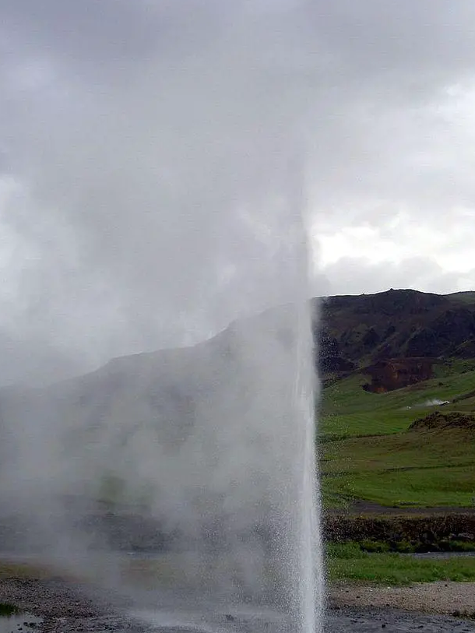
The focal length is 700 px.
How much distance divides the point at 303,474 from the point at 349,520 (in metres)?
21.0

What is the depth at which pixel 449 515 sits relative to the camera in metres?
39.0

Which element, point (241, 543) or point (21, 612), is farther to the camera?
point (241, 543)

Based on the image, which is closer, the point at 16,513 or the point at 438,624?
the point at 438,624

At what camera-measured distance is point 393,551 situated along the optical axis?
32.6m

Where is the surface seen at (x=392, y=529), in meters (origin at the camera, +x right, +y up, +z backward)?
(7.94, -10.98, -35.81)

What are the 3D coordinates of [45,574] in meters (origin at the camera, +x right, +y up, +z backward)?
(-6.98, -9.39, -25.57)

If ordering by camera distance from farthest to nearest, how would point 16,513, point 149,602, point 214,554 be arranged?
point 16,513
point 214,554
point 149,602

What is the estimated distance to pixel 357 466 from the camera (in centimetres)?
6532

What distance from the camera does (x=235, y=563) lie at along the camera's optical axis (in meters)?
25.3

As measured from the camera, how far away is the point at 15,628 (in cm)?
1797

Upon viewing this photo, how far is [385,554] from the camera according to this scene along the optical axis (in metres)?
31.1

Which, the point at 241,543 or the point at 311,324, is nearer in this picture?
the point at 311,324

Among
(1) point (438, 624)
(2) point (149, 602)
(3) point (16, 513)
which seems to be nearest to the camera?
(1) point (438, 624)

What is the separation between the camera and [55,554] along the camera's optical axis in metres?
29.9

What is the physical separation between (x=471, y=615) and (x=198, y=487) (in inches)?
679

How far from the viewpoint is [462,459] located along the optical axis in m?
66.0

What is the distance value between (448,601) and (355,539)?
46.4ft

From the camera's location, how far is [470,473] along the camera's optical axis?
57.9 meters

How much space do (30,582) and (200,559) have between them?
6322mm

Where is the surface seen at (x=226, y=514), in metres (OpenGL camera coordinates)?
(-0.47, -8.88, -31.37)

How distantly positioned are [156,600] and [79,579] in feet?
15.7

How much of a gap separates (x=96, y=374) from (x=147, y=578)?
21928 mm
